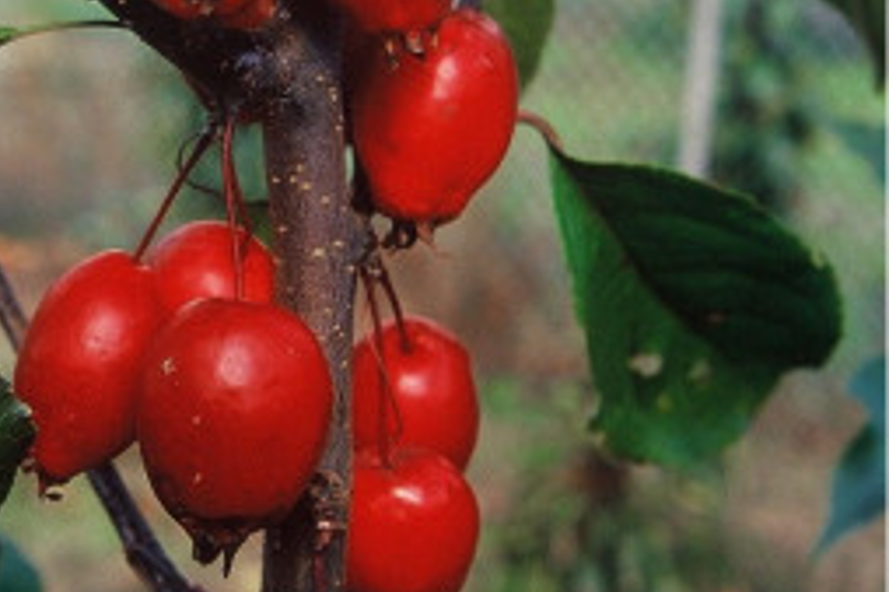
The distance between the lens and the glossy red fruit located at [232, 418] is 41.2 cm.
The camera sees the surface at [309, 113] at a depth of 44.0 cm.
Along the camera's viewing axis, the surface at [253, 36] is 43.7 cm out.
